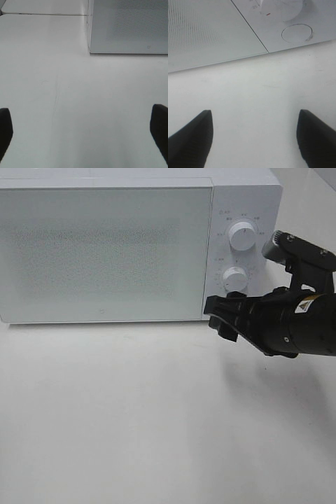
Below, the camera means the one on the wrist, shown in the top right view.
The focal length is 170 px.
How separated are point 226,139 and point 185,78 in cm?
15.0

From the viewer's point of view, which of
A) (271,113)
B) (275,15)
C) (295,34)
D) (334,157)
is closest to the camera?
(334,157)

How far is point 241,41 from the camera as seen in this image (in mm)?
230

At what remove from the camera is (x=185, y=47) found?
9.92 inches

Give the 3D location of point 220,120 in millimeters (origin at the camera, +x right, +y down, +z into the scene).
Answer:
(-47, 54, 264)

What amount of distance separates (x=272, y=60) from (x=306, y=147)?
176 millimetres

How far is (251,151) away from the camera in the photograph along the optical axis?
0.745 ft

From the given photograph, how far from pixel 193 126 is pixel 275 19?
12.3 cm

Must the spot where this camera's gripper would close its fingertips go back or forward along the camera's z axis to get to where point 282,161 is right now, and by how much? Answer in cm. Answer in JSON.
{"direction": "forward", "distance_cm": 8.5}

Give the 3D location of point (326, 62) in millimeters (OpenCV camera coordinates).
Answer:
(98, -28, 228)

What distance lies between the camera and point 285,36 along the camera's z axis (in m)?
0.214

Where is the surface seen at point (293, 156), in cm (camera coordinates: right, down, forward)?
(4.7, 8.2, 20.4)

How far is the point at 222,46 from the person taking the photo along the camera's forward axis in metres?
0.245

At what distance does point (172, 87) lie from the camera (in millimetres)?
338

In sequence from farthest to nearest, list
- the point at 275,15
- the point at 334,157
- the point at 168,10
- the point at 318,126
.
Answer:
the point at 168,10
the point at 275,15
the point at 318,126
the point at 334,157

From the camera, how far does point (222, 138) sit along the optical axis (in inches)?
9.90

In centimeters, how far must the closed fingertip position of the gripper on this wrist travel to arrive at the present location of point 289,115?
11.3

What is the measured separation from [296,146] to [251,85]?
106mm

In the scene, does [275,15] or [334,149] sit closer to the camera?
[334,149]

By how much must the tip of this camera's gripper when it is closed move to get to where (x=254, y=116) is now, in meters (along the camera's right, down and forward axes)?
(0.002, 0.018, 0.122)

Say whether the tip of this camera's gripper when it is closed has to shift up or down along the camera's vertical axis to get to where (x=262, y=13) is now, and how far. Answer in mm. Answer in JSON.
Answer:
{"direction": "up", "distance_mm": 101}

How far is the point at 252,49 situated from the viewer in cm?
24.8

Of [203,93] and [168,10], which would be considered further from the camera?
[203,93]

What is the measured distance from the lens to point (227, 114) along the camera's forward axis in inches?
10.36

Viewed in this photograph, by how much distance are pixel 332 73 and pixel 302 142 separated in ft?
0.456

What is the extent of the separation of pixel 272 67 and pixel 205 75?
0.127 meters

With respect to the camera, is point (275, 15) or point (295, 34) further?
point (295, 34)
